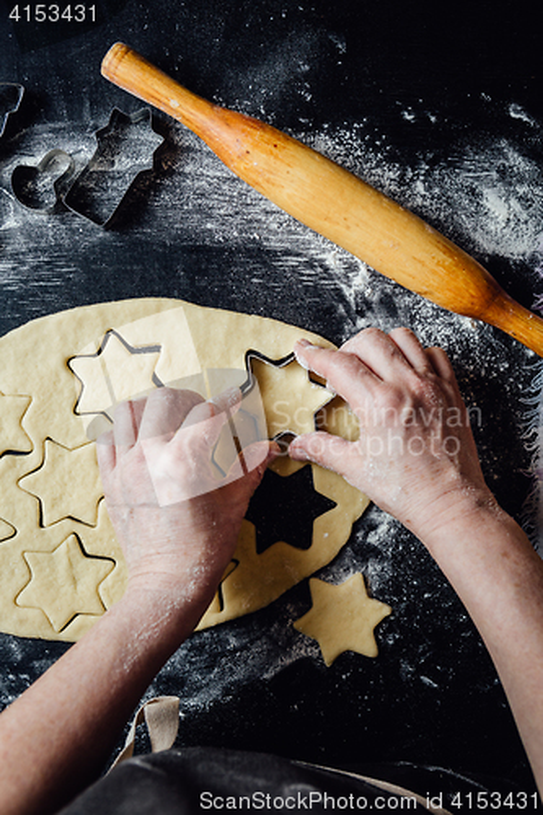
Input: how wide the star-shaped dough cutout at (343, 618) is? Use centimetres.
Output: About 7cm.
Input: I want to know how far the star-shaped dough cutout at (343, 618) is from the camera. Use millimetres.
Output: The camera is 449mm from the star-shaped dough cutout at (343, 618).
